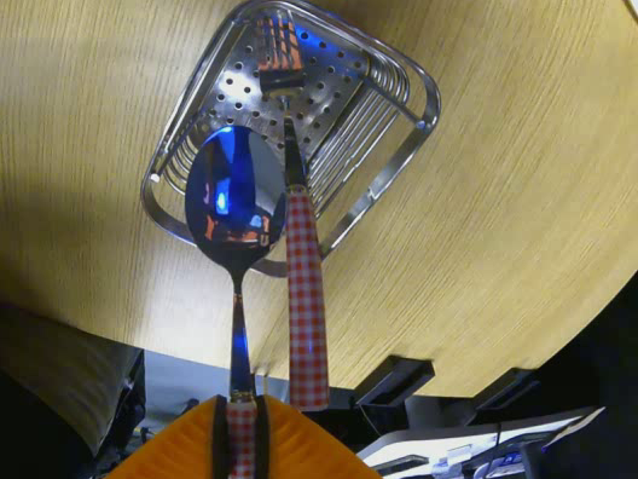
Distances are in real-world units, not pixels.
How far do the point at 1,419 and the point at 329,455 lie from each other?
31.3 centimetres

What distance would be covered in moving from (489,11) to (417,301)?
0.242 m

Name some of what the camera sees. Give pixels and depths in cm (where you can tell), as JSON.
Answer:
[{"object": "table", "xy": [64, 4], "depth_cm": 15.2}, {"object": "holder", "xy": [395, 103], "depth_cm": 20.1}, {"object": "fork", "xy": [305, 294]}]

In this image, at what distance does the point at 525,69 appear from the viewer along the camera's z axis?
195mm

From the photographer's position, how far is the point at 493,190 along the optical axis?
24.8 centimetres

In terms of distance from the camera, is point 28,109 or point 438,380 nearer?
point 28,109

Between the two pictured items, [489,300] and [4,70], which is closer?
[4,70]

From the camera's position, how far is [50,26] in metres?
0.159

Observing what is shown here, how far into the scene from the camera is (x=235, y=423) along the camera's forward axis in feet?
0.378

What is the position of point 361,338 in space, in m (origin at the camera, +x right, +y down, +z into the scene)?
(0.039, 0.097, 0.332)

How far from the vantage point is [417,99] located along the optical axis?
20.7 centimetres

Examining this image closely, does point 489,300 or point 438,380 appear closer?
point 489,300

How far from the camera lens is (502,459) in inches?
24.02

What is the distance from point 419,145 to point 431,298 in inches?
5.81

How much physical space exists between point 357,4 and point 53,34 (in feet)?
0.571

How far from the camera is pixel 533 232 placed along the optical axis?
0.272m

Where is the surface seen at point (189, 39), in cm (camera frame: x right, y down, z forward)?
(-6.4, -12.4, 17.8)

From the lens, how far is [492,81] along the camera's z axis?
20.1 cm
